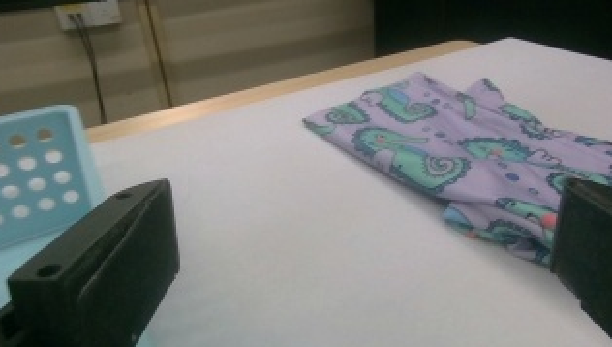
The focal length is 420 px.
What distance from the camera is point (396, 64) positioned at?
63.6 cm

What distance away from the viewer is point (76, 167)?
287 millimetres

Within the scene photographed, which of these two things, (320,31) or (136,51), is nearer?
(136,51)

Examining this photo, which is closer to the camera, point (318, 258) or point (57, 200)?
point (318, 258)

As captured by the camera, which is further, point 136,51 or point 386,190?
point 136,51

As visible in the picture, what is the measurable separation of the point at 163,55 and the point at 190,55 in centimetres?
9.5

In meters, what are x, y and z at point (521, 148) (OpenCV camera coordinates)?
(0.175, -0.020, 0.334)

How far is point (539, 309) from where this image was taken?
217 mm

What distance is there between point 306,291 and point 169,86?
1420 mm

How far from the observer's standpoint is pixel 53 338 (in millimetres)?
62

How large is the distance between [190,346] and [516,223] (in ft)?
0.616

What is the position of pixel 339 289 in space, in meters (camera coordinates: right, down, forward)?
(0.019, 0.066, 0.237)

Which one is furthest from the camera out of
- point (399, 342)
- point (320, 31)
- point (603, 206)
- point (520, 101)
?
point (320, 31)

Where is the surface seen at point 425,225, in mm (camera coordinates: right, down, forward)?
(80, 35, 280)

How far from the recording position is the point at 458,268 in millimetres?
245

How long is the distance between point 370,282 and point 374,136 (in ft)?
0.520

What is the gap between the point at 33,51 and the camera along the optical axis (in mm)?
1231

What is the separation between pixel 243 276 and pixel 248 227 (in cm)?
4.6

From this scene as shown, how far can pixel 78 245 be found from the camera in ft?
0.227

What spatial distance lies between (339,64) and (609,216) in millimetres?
1901

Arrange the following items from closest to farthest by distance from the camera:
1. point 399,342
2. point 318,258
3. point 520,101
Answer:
1. point 399,342
2. point 318,258
3. point 520,101

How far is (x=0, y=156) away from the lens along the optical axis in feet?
0.867

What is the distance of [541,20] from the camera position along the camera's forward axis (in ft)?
3.738
